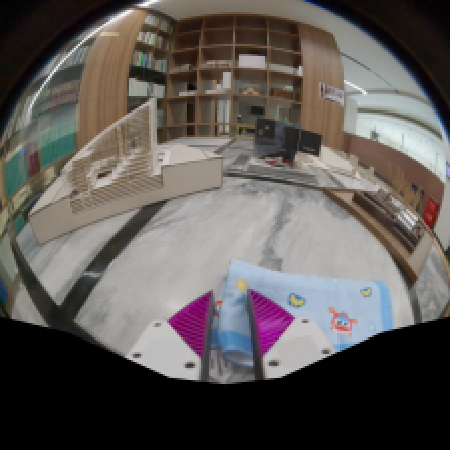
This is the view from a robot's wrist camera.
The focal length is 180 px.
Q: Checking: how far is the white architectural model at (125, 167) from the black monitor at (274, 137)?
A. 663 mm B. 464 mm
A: A.
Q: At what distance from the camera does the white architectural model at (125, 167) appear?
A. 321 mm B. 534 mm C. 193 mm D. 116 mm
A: A.
